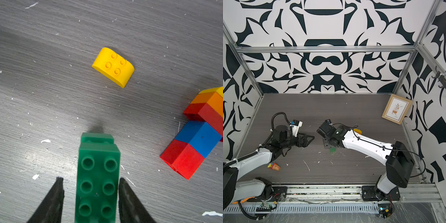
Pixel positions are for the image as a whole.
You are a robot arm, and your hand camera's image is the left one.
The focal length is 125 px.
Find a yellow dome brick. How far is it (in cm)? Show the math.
Location: (113, 66)
Endpoints: (97, 55), (130, 77)
Apparent span = sqrt((130 - 97)^2 + (77 - 55)^2) = 40 px
True span ≈ 5.8 cm
Depth = focal length * true span / apparent span = 125 * 5.8 / 40 = 18.1 cm
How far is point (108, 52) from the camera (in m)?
0.188
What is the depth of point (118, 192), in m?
0.097
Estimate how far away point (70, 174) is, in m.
0.211
